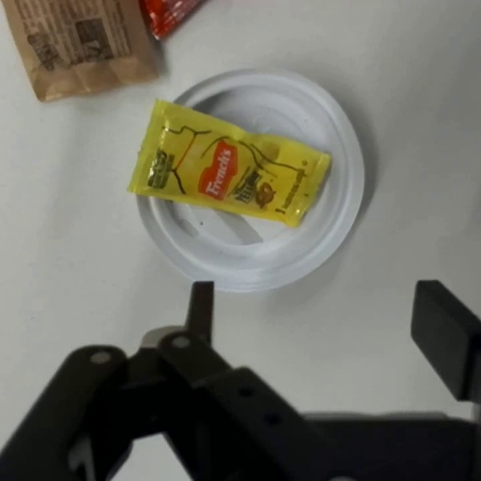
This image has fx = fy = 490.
Input: Please work out how wide the yellow sauce package seen at (220, 168) is. (Unit: cm)
Output: 3.3
Input: distance from camera to the brown packet seen at (80, 37) (cm)?
Output: 18.1
